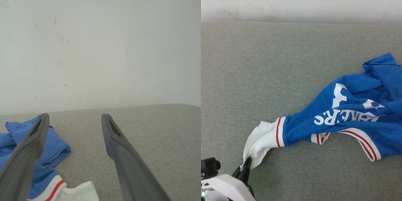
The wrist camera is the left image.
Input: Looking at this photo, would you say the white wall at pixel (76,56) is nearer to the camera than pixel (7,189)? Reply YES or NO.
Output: NO
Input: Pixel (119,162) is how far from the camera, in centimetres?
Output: Around 7.4cm
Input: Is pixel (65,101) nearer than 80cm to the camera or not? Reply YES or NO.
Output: YES
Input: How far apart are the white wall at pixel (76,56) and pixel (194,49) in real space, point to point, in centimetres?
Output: Around 40.7cm
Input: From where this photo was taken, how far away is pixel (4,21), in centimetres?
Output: Around 38.8cm
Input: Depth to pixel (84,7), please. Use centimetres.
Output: Around 41.4cm
